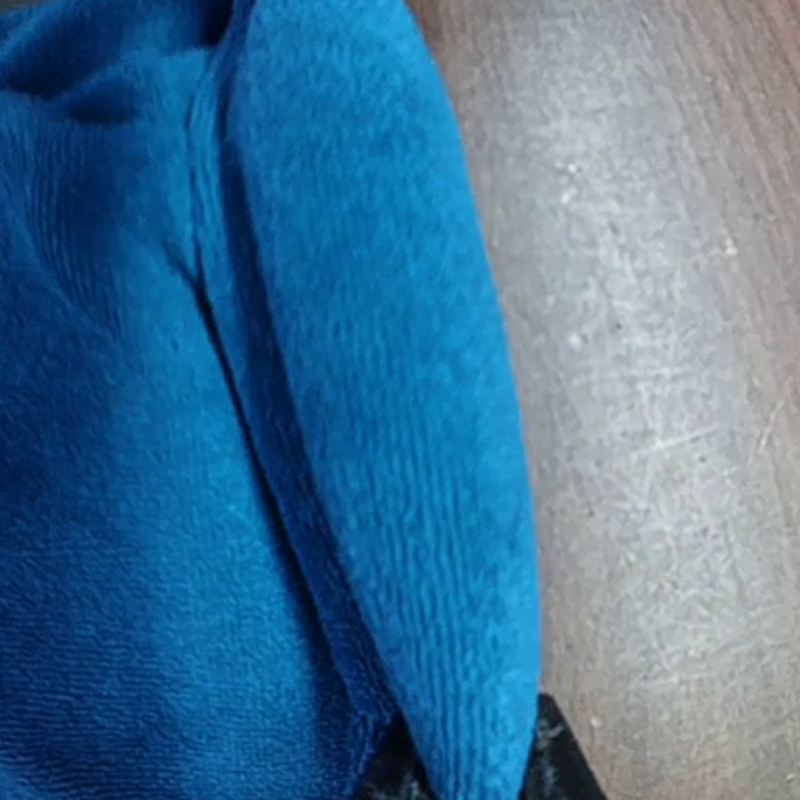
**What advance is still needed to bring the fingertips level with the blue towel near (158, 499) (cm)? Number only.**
1.5

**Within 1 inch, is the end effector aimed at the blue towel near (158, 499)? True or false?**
false

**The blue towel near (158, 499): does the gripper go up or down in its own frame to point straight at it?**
up

